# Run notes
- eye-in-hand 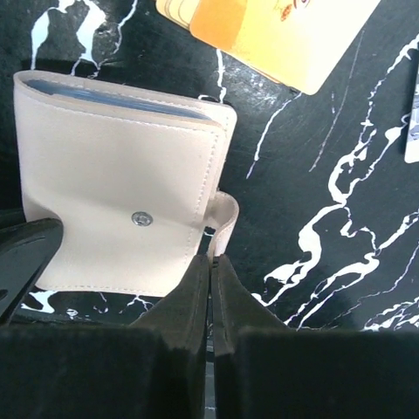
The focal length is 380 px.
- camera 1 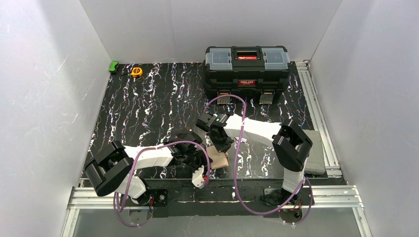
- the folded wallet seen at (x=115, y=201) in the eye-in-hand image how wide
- 7.8 cm
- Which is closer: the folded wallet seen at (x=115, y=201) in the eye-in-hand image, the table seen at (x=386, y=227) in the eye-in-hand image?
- The folded wallet
